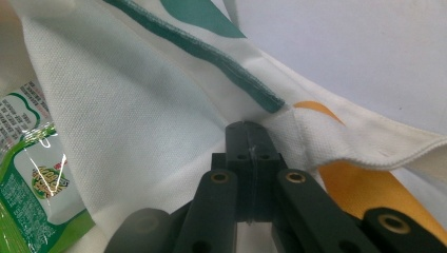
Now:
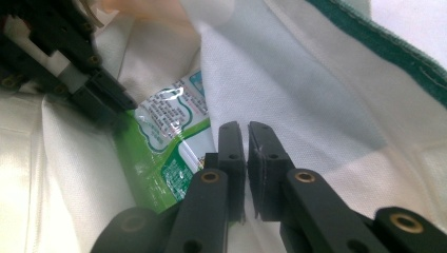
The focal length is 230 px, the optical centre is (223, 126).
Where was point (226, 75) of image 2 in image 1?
[59, 72]
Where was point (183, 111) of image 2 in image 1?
[30, 117]
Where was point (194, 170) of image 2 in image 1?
[30, 183]
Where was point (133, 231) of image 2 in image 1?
on the gripper
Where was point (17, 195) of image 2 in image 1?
out of view
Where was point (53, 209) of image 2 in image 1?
out of view
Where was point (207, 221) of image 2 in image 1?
on the gripper
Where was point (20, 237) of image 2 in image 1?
out of view
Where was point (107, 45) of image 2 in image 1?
out of view
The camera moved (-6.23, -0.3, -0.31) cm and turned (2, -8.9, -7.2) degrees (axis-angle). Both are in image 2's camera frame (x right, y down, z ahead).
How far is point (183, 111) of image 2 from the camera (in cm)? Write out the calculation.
Same point in image 1: (30, 117)
Lens distortion: small
Without the rotation = (30, 117) rotated by (-2, 8.9, 7.2) degrees = (86, 106)
Parallax in x = 86 − 183 = -97 px
Pixels from centre = 86 − 223 = -137 px
Depth = (focal length × move right − pixels from centre × move ahead) / parallax = (230 × (-6.23) − (-137) × (-0.31)) / (-97) = (-1432.9 − 42.47) / (-97) = -1475.37 / (-97) = 15.2 cm
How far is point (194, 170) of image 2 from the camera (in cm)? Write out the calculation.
Same point in image 1: (30, 183)
Lens distortion: small
Without the rotation = (30, 183) rotated by (-2, 8.9, 7.2) degrees = (78, 165)
Parallax in x = 78 − 194 = -116 px
Pixels from centre = 78 − 223 = -145 px
Depth = (focal length × move right − pixels from centre × move ahead) / parallax = (230 × (-6.23) − (-145) × (-0.31)) / (-116) = (-1432.9 − 44.95) / (-116) = -1477.85 / (-116) = 12.7 cm
